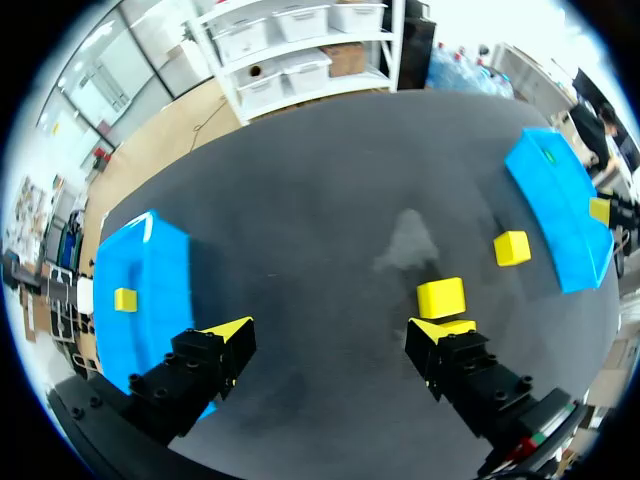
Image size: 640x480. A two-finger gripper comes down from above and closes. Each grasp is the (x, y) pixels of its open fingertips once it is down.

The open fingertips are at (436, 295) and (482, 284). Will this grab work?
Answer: No

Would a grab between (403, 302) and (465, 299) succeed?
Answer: Yes

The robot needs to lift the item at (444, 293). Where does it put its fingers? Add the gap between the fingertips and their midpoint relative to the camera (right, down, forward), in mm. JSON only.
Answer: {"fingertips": [[434, 258], [439, 339]], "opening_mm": 77, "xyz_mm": [99, 50, 171]}

